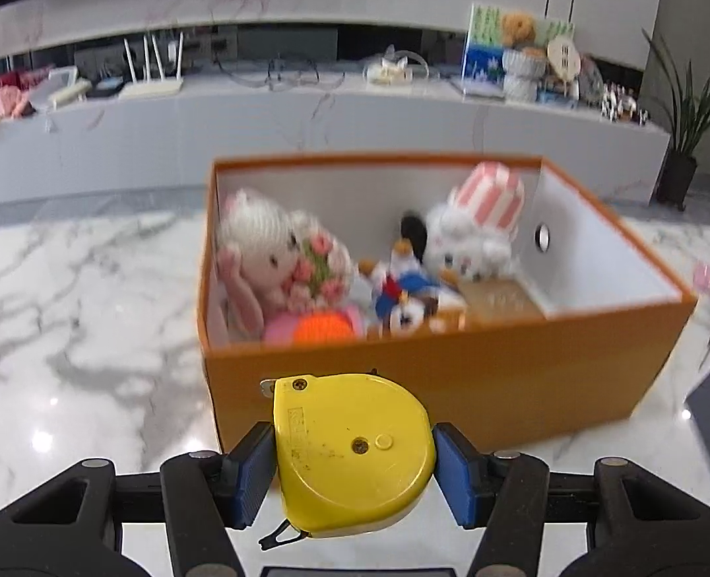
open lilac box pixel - No open lilac box in this image.
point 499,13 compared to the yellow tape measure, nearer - The yellow tape measure.
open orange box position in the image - 441,377
